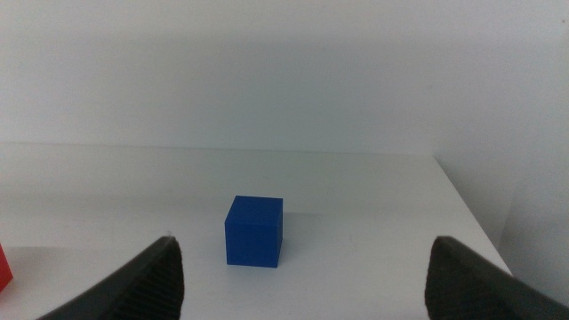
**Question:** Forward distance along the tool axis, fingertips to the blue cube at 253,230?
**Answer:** Approximately 22.9 cm.

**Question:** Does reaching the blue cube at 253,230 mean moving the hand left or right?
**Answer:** Left.

